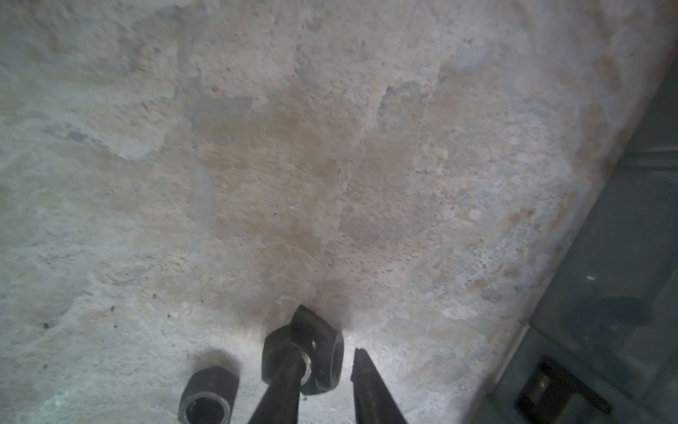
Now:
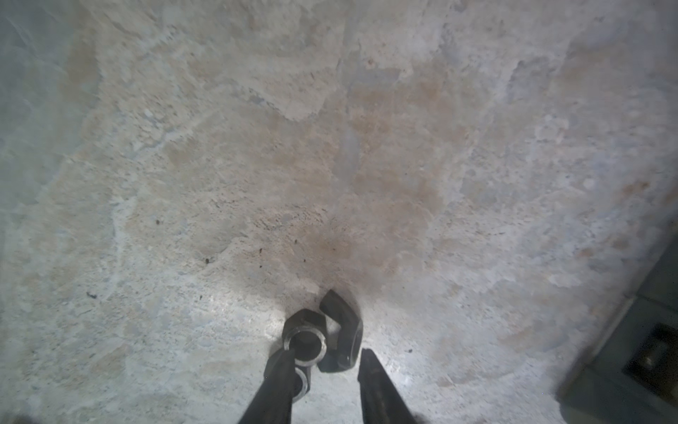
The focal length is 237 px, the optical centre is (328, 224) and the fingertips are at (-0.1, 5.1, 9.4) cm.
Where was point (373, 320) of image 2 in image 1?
[259, 372]
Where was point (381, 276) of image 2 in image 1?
[262, 325]
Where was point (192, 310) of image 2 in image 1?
[37, 381]
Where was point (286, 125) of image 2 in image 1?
[121, 165]
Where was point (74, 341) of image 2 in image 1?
out of view
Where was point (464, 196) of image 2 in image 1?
[343, 235]
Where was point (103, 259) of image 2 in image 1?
out of view
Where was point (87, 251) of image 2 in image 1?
out of view
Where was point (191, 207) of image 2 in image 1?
[13, 266]
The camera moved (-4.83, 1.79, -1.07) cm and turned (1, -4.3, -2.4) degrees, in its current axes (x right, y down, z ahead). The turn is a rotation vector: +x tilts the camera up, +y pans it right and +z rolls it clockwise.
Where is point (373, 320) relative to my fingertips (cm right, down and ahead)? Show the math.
Match in image 1: (259, 372)
Lens distortion: small
Corrected for the turn = (259, 372) rotated by (-1, 4.3, 2.4) degrees = (271, 372)
Disparity in x = 271 − 373 = -102 px
Pixels from centre = 271 − 328 = -57 px
Depth = (focal length × move right − pixels from centre × move ahead) ÷ disparity = (237 × (-4.83) − (-57) × (-1.07)) ÷ (-102) = (-1144.71 − 60.99) ÷ (-102) = -1205.7 ÷ (-102) = 11.8 cm
Right of the camera ≈ 2.3 cm
Down from the camera ≈ 4.4 cm
Offset = (right, down, depth) − fingertips = (2.3, 4.4, 11.8) − (-0.1, 5.1, 9.4) = (2.4, -0.7, 2.4) cm
Between the fingers? no
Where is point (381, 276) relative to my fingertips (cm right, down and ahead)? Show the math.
Match in image 1: (262, 325)
Lens distortion: small
Corrected for the turn = (262, 325) rotated by (-1, 4.3, 2.4) degrees = (276, 326)
Disparity in x = 276 − 381 = -105 px
Pixels from centre = 276 − 328 = -52 px
Depth = (focal length × move right − pixels from centre × move ahead) ÷ disparity = (237 × (-4.83) − (-52) × (-1.07)) ÷ (-105) = (-1144.71 − 55.64) ÷ (-105) = -1200.35 ÷ (-105) = 11.4 cm
Right of the camera ≈ 2.6 cm
Down from the camera ≈ 2.3 cm
Offset = (right, down, depth) − fingertips = (2.6, 2.3, 11.4) − (-0.1, 5.1, 9.4) = (2.7, -2.8, 2.0) cm
Between the fingers? no
